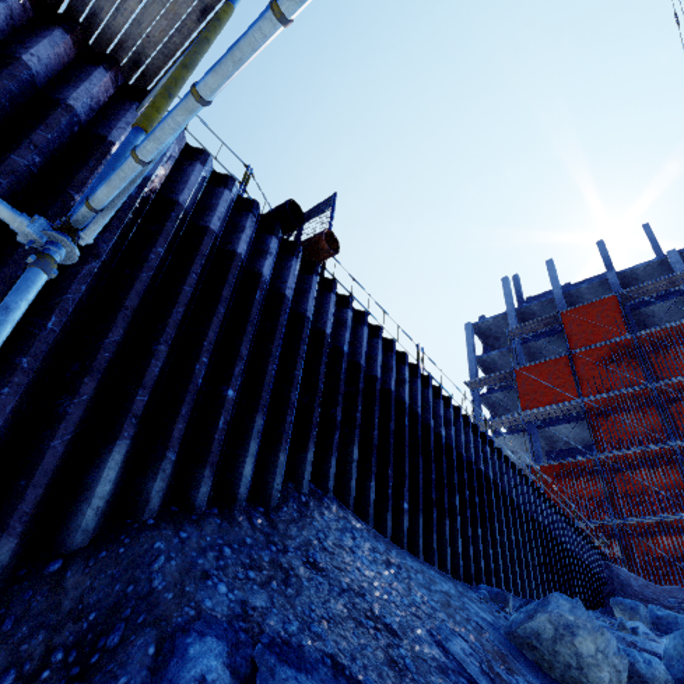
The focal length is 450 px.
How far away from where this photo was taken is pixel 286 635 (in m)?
3.28

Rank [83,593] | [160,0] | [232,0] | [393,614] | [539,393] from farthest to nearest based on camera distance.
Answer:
[539,393]
[160,0]
[393,614]
[232,0]
[83,593]

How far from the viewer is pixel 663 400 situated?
30081 millimetres

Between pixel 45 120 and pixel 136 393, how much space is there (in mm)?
2931

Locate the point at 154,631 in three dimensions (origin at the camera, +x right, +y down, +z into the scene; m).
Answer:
(-1.25, 1.93, 2.85)

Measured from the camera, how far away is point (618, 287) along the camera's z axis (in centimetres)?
3647

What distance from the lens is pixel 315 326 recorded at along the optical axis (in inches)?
290

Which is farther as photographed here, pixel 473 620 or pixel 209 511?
pixel 473 620

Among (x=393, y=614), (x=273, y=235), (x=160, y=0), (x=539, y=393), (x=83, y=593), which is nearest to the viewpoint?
(x=83, y=593)

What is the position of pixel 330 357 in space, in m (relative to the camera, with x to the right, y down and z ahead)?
(-0.21, 0.27, 7.47)

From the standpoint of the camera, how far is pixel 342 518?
18.8 feet

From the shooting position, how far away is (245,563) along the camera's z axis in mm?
3930

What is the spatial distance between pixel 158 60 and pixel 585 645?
832 cm

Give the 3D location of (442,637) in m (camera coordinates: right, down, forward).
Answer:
(0.97, 2.89, 4.39)

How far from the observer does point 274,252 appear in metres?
6.95

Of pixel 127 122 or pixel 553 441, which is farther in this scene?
pixel 553 441

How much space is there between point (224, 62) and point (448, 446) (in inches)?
377

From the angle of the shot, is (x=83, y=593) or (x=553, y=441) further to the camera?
(x=553, y=441)

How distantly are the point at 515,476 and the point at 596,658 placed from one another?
8.37 metres

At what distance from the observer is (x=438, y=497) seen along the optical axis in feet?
29.0

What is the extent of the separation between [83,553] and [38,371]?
1.54 m

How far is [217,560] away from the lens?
3.79 meters

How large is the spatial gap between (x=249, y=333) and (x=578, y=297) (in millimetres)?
40213
